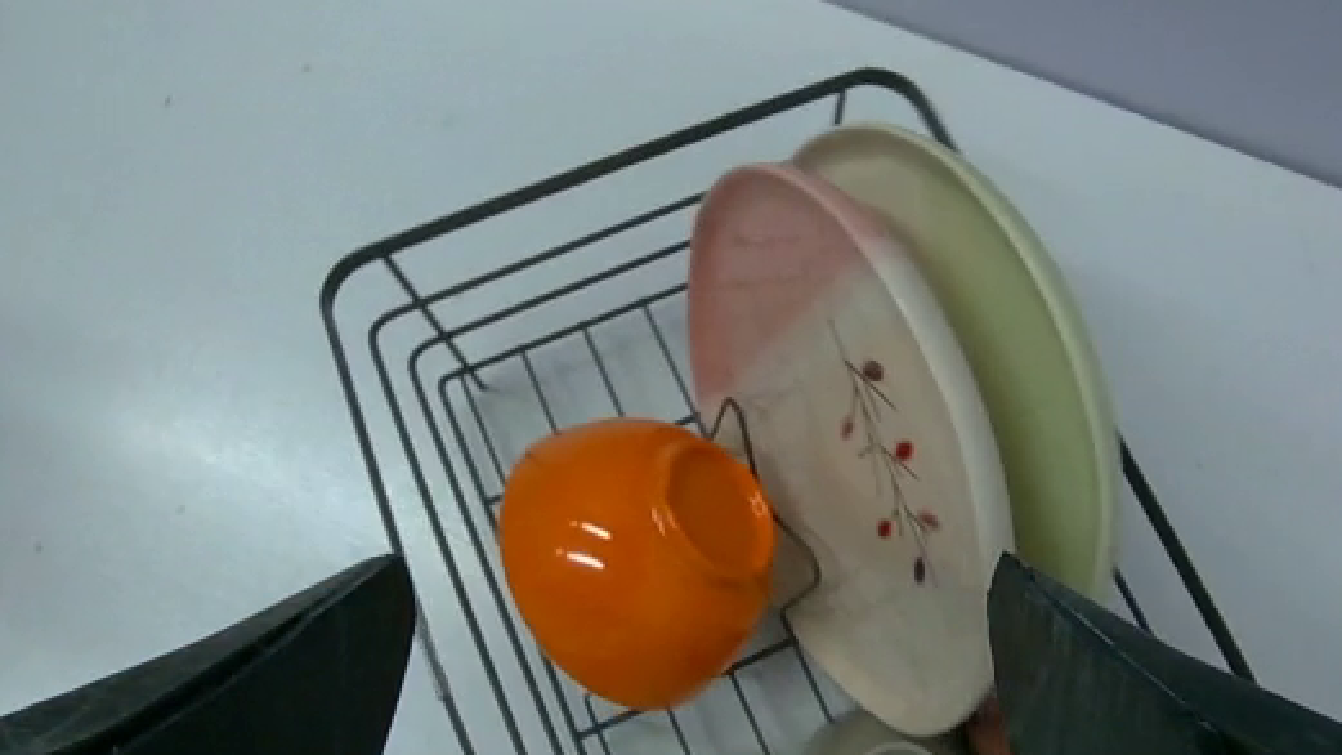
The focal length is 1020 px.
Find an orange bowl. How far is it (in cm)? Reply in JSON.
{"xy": [634, 526], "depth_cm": 34.9}
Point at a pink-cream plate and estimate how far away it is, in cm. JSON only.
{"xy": [817, 323], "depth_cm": 33.8}
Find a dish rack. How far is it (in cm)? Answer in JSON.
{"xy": [513, 320], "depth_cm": 49.0}
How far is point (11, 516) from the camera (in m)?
0.46
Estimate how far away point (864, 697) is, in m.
0.39
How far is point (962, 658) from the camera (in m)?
0.31
